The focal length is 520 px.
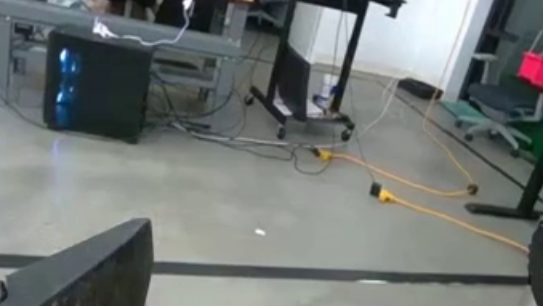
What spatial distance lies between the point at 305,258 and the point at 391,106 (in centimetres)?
270.3

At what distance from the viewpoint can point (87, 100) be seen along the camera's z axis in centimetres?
255.7

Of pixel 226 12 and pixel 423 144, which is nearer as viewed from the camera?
pixel 226 12

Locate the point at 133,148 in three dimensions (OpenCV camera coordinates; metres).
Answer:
(-0.661, -0.023, 2.527)

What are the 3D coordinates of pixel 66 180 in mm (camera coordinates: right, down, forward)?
(-818, 109, 2104)

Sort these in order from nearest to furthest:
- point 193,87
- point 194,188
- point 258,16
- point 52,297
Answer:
point 52,297 → point 194,188 → point 193,87 → point 258,16

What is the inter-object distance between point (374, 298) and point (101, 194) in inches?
43.98

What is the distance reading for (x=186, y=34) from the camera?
259.3 centimetres

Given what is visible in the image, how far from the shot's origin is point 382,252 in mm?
2128

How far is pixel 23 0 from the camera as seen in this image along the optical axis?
2.408 m

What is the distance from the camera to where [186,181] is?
2.327 meters

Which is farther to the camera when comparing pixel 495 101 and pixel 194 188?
pixel 495 101

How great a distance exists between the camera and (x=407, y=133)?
147.51 inches

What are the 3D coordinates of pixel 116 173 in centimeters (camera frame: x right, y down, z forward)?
(-66.4, 9.0, 225.0)

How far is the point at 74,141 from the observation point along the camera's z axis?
2.441 m

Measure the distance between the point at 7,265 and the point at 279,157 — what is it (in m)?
1.540

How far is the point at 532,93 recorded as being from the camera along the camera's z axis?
12.098ft

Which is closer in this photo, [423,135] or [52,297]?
[52,297]

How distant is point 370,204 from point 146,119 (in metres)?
1.303

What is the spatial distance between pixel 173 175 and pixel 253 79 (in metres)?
1.723

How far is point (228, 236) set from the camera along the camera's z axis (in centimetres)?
197.6

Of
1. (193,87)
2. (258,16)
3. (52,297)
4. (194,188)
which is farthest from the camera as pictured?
(258,16)

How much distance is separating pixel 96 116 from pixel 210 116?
2.505 feet
